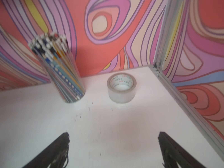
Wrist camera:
What's the z-distance of the tape roll at pixel (121, 87) from the camera? Tell me briefly.
The camera is separated from the tape roll at pixel (121, 87) by 0.362 m.
Estimate depth: point (93, 69). Tell me briefly.
The distance between the lens and point (93, 69) is 0.452 m.
What depth would a depth sensor at the camera report for point (117, 119)? Tell me briefly.
Looking through the camera, point (117, 119) is about 0.271 m away.
How much farther from the viewer is point (192, 59) than point (46, 160)? Tell me briefly.
The extra depth of point (192, 59) over point (46, 160) is 0.220 m.
Please identify which of point (112, 66) and point (128, 7) is nearest the camera. Tell me briefly.
Between point (112, 66) and point (128, 7), the one more in the foreground is point (128, 7).
how far away is point (218, 36) from the camera in this shot
Tell me briefly.
Relative to the camera, point (218, 36) sits at a depth of 0.212 m.
Let me check the distance from the tape roll at pixel (121, 87) to point (192, 59). Tell me briefly.
The tape roll at pixel (121, 87) and point (192, 59) are 0.243 m apart.
